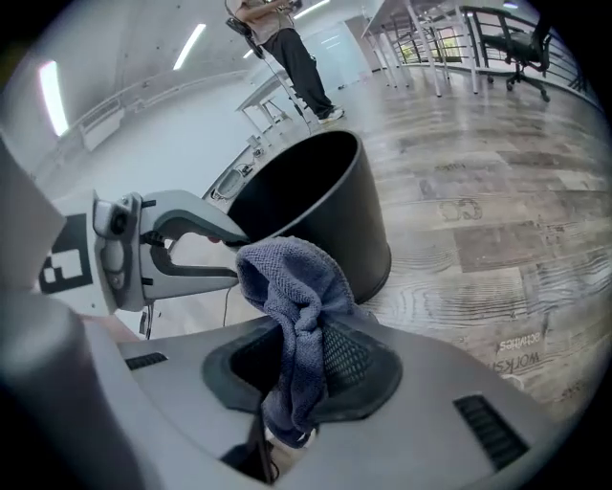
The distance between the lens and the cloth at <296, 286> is 9.4 centimetres.
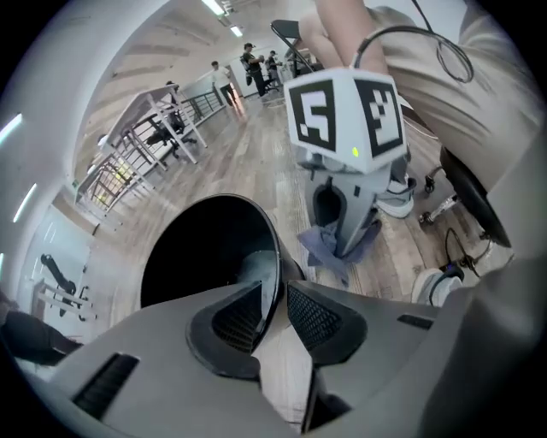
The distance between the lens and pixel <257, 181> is 58.5 centimetres.
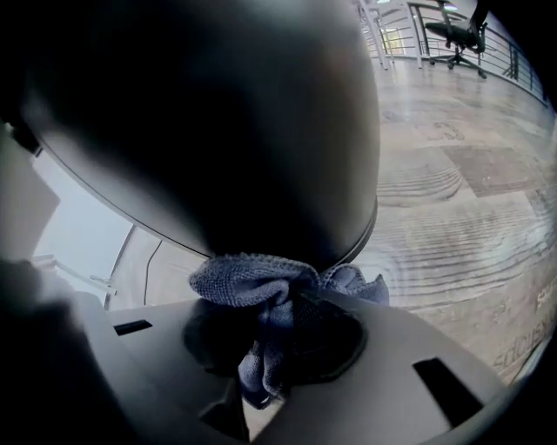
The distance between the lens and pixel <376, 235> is 10.7 centimetres.
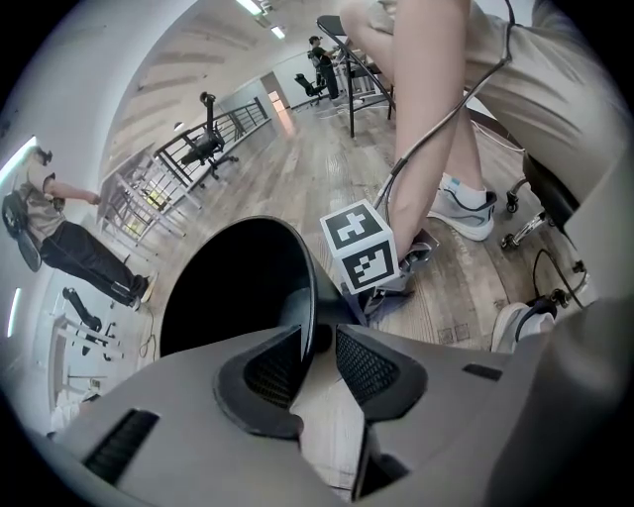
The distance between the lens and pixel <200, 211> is 111.1 centimetres.
